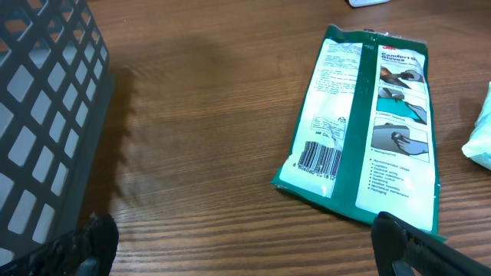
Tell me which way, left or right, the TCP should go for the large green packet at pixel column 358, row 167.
right
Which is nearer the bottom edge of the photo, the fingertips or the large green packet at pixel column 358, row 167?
the fingertips
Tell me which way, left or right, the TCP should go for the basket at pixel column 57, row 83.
left
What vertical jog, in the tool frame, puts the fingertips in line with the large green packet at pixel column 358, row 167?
down by 5.1 cm
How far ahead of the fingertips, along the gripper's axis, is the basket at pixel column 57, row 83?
13.8 cm
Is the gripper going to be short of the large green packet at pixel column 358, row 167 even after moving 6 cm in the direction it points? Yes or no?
yes
